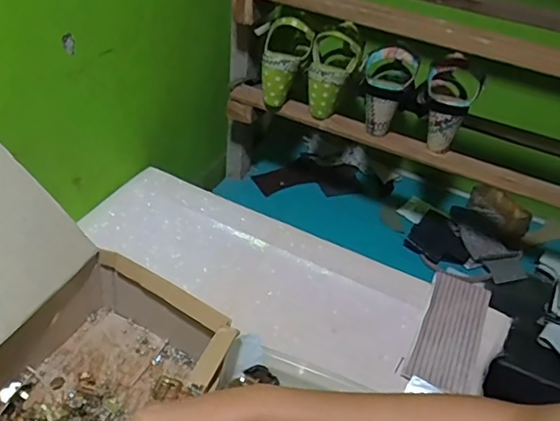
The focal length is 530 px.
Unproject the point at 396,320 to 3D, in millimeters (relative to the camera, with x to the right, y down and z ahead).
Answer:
(160, 151, 733)

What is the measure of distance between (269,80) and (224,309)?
389 millimetres

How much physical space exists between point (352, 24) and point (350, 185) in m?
0.444

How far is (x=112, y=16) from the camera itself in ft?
2.335

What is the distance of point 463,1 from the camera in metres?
0.851

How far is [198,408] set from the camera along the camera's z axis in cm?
40.0

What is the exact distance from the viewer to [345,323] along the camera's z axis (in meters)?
0.718

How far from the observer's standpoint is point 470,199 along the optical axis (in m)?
1.164

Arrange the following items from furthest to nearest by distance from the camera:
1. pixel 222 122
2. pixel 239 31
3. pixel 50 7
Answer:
pixel 222 122 → pixel 239 31 → pixel 50 7

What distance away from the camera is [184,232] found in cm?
81.7

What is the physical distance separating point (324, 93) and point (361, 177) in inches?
15.47

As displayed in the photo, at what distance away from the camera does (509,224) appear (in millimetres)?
1099

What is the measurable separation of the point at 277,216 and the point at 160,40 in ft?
1.453

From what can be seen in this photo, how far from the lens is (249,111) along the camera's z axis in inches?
38.02

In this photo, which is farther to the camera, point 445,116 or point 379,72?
point 379,72

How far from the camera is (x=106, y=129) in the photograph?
79.8 centimetres

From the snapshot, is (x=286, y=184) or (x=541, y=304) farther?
(x=286, y=184)

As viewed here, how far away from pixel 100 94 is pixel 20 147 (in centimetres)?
13.2

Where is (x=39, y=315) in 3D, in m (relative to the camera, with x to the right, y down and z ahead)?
(-0.267, 0.117, 0.584)

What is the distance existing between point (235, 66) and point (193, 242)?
39.2cm

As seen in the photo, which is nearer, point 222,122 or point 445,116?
point 445,116

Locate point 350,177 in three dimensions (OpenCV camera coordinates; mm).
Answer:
(162, -75, 1215)

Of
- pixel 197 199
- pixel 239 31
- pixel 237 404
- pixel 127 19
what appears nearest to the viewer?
pixel 237 404
